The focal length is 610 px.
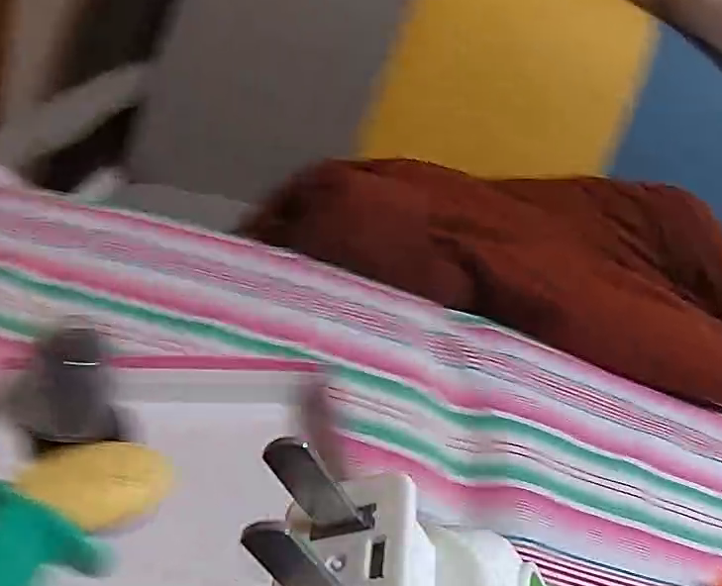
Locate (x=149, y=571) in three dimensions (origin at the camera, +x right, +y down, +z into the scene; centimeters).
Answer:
(-9.6, 11.4, 23.3)

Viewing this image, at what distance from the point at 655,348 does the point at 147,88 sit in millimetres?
874

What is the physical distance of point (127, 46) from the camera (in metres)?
0.999

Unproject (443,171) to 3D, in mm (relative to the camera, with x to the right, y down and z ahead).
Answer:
(93, -147, 715)

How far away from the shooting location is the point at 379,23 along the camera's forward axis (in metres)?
0.906

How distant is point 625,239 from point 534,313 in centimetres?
23.5

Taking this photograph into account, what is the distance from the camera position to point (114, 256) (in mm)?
435

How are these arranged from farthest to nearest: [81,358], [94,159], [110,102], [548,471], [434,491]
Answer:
[94,159] → [110,102] → [548,471] → [434,491] → [81,358]

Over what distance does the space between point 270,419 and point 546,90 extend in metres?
0.789

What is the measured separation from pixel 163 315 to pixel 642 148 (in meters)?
0.850

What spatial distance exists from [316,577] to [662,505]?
1.262 ft

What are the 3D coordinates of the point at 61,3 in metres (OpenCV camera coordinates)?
(-0.680, -0.691, 1.153)

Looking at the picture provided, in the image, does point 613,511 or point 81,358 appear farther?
point 613,511

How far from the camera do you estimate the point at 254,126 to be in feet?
3.170

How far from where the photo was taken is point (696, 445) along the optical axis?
44.6cm

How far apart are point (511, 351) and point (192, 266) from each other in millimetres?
253

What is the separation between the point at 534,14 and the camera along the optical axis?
0.890 meters

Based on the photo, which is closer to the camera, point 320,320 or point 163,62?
point 320,320

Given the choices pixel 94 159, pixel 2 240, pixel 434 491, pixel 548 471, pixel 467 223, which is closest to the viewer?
pixel 434 491

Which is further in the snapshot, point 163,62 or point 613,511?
point 163,62

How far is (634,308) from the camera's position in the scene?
0.491m

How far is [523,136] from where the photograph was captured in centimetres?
94.3

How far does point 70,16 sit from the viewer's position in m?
1.171
